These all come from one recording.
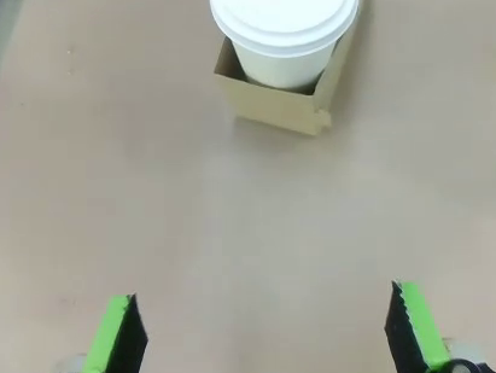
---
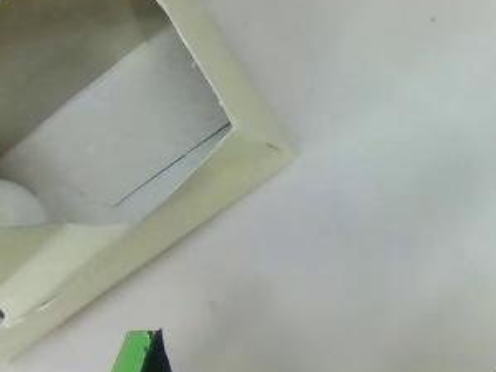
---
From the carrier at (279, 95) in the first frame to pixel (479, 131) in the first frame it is 20 centimeters.
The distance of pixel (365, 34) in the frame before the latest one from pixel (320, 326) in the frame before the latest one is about 29 centimeters.
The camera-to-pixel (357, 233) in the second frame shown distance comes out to 24 centimeters.
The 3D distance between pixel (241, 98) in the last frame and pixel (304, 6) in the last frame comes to 6 centimeters.
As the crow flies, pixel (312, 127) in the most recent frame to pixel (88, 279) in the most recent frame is 11 centimeters.
